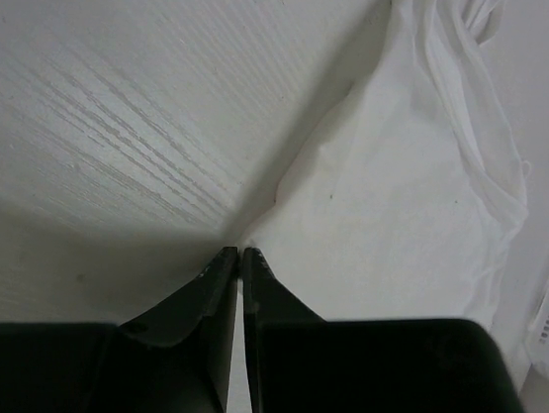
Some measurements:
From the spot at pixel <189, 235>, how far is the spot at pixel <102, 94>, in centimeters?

5.5 centimeters

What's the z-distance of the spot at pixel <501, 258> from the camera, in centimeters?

39.6 centimeters

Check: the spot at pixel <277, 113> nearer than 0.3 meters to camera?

yes

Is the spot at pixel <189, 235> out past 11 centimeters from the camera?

yes

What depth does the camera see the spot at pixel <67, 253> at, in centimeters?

10.9 centimeters

